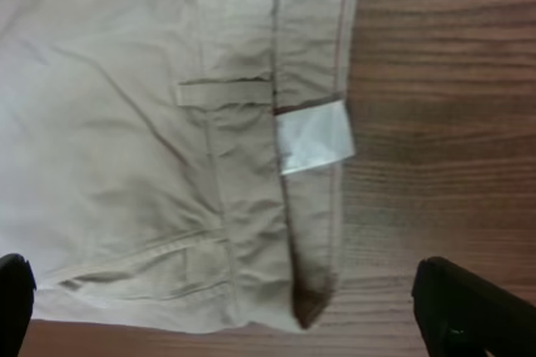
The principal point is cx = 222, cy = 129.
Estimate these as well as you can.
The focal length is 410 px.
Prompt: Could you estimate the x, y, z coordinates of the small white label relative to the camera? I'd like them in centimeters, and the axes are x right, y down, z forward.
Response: (5.5, 0.4, 24.6)

